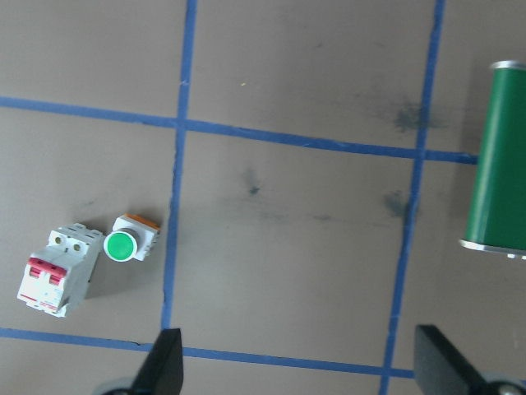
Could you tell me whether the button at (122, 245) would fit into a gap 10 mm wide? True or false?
False
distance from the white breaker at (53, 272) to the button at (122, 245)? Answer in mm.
Just about 62 mm.
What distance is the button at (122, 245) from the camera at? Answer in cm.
It's about 36.5 cm away.
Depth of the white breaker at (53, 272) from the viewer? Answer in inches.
Its depth is about 13.6 in.
